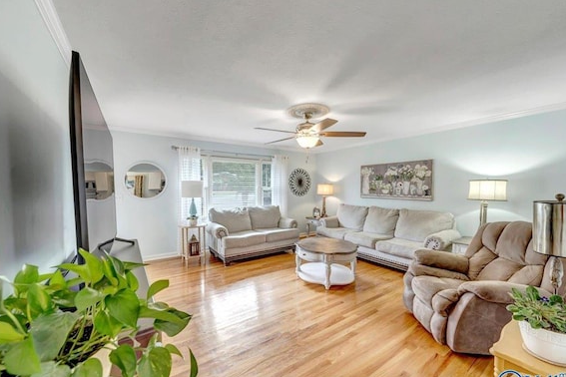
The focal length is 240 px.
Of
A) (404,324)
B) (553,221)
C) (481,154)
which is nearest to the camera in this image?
(553,221)

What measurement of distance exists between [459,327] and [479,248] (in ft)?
3.12

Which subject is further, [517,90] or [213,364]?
[517,90]

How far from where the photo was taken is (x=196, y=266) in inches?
156

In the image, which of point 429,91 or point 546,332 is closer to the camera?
point 546,332

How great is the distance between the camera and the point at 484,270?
2.27 meters

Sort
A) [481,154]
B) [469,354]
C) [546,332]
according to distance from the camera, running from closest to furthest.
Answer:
1. [546,332]
2. [469,354]
3. [481,154]

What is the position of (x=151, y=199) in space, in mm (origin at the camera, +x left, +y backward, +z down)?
(2292, -4185, 207)

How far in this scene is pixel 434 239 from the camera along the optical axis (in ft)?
10.8

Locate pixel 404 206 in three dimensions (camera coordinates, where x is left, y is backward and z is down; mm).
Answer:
(-2259, -4530, 353)

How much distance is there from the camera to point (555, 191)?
2897mm

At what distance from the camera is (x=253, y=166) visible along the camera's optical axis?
538 centimetres

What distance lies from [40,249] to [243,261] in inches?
132

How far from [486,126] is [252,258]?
4130mm

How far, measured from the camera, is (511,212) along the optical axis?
3.25m

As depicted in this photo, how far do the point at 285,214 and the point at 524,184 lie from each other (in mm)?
4035

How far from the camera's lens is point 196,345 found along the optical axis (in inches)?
78.4

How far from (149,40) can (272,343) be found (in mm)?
2472

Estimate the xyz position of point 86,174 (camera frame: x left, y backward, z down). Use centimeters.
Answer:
(87, -107, -6)

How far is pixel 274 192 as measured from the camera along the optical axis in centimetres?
564

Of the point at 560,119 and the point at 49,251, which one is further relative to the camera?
the point at 560,119

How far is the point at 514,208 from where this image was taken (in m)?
3.22

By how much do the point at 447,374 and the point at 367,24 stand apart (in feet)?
7.89
